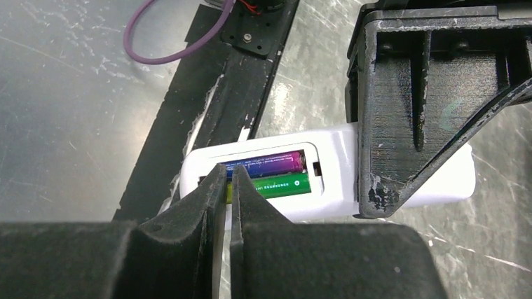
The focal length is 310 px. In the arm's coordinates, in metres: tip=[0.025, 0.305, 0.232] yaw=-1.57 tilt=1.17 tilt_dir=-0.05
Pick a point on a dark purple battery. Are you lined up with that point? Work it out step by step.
Dark purple battery: pixel (279, 164)
Going straight down, the gripper lands at: (213, 203)
Gap right in the image ≈ 0.024 m
Gap up in the image ≈ 0.003 m
Image right, in the arm's axes = (cos(yaw), sin(yaw)) = (cos(-1.57), sin(-1.57)) = (0.001, -1.000)
Image up, in the arm's axes = (-sin(yaw), cos(yaw)) = (1.000, 0.001)
Move = gap right * image right + gap up * image up = 0.024 * (0.001, -1.000) + 0.003 * (1.000, 0.001) = (0.003, -0.024) m
Target = tip + move = (0.025, 0.305) + (0.003, -0.024) = (0.028, 0.281) m
Length of the move = sqrt(0.003^2 + (-0.024)^2) = 0.024 m
Lined up (within 0.02 m)? 0.024 >= 0.02, so no
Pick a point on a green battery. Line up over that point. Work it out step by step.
Green battery: pixel (287, 185)
Going straight down, the gripper lands at: (213, 203)
Gap right in the image ≈ 0.028 m
Gap up in the image ≈ -0.007 m, ignoring height (the point only appears above the landing spot because of the viewpoint)
Image right, in the arm's axes = (cos(yaw), sin(yaw)) = (cos(-1.57), sin(-1.57)) = (0.001, -1.000)
Image up, in the arm's axes = (-sin(yaw), cos(yaw)) = (1.000, 0.001)
Move = gap right * image right + gap up * image up = 0.028 * (0.001, -1.000) + (-0.007) * (1.000, 0.001) = (-0.007, -0.028) m
Target = tip + move = (0.025, 0.305) + (-0.007, -0.028) = (0.018, 0.277) m
Length of the move = sqrt((-0.007)^2 + (-0.028)^2) = 0.029 m
Lined up before the move (within 0.02 m)? 0.029 >= 0.02, so no
